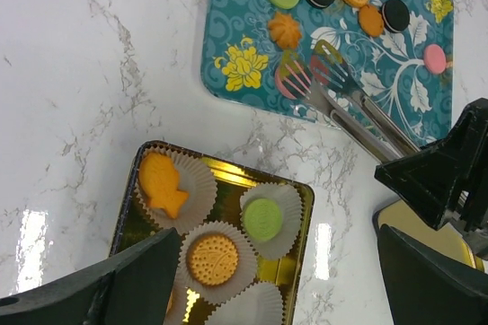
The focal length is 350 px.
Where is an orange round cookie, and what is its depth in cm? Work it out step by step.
Pixel: (212, 256)
Edges: (212, 234), (212, 285)
Size in the image = 285 - 234 = 51 px
Physical size ≈ 4.9 cm
Distance = focal length · physical size / size in the image = 350 · 4.9 / 51 = 33.6 cm
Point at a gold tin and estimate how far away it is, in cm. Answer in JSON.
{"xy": [234, 178], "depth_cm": 33.8}
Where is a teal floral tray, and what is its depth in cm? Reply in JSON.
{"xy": [242, 58], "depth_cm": 38.1}
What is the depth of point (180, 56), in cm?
35.4
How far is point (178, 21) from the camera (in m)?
0.355
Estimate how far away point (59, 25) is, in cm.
30.6
